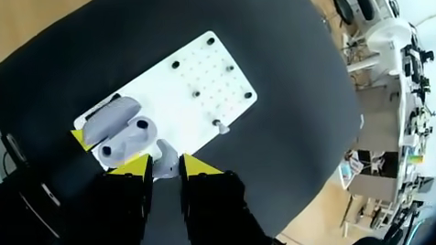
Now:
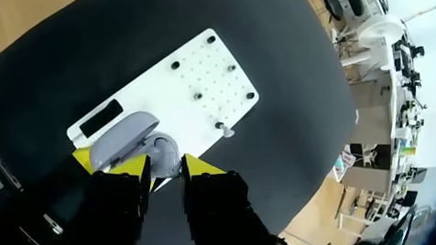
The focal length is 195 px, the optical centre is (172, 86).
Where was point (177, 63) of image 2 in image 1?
[177, 63]
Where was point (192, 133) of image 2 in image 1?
[189, 129]
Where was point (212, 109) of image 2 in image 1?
[209, 106]
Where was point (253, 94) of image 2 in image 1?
[251, 94]
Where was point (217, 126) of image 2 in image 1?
[214, 123]
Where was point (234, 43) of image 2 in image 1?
[234, 45]
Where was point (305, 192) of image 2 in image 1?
[305, 195]
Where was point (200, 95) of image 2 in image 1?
[198, 93]
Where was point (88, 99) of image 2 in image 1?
[94, 93]
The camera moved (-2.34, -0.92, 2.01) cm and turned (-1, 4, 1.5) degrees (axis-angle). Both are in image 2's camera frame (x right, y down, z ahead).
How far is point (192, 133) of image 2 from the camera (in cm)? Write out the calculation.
Same point in image 1: (189, 129)
Lens distortion: small
Corrected for the turn = (189, 129) rotated by (1, -4, -1.5) degrees = (176, 125)
Disparity in x = 176 − 192 = -16 px
Pixels from centre = 176 − 172 = 4 px
Depth = (focal length × move right − pixels from centre × move ahead) / disparity = (195 × (-2.34) − 4 × 2.01) / (-16) = (-456.3 − 8.04) / (-16) = -464.34 / (-16) = 29.0 cm
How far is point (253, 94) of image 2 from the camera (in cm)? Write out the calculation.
Same point in image 1: (251, 94)
Lens distortion: too large to triangulate
Estimated depth ≈ 32.2 cm
